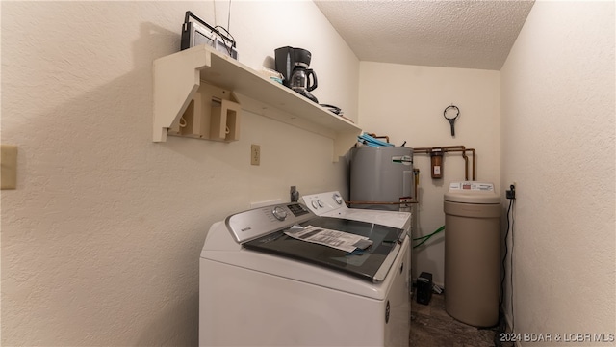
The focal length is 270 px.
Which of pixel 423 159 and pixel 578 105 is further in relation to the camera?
pixel 423 159

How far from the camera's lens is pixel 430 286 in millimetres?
2531

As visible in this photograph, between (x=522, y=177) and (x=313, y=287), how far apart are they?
5.80ft

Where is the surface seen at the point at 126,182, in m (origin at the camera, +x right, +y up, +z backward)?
(-0.59, -0.03, -0.87)

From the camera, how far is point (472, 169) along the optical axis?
2.69 m

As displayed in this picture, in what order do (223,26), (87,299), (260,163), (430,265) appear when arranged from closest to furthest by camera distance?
(87,299)
(223,26)
(260,163)
(430,265)

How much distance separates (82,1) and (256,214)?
874 mm

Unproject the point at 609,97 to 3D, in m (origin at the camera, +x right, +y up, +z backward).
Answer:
(0.97, 0.24, -0.85)

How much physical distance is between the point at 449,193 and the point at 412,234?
2.41 feet

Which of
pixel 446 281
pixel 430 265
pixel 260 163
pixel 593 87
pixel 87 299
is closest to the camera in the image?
pixel 87 299

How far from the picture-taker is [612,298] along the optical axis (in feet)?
2.68

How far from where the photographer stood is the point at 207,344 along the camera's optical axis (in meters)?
1.03

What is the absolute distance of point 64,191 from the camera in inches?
28.8

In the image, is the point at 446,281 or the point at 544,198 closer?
the point at 544,198

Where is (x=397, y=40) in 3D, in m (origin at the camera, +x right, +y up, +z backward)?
(0.79, 1.19, -2.37)

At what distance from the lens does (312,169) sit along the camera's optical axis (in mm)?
2010

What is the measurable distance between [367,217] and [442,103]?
1853 mm

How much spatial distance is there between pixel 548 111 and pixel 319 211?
1.32 meters

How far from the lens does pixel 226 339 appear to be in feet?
3.23

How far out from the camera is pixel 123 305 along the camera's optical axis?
87cm

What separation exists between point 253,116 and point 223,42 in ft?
1.30

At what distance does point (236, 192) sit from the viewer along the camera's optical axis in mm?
1319
